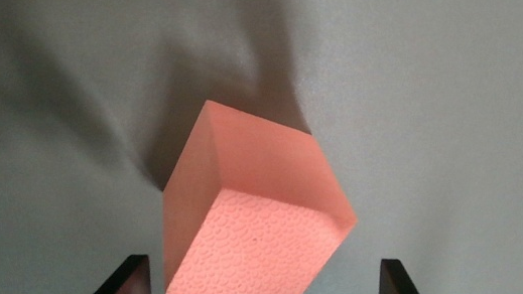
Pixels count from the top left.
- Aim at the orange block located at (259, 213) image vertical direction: up
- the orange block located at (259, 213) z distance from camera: 0.139 m
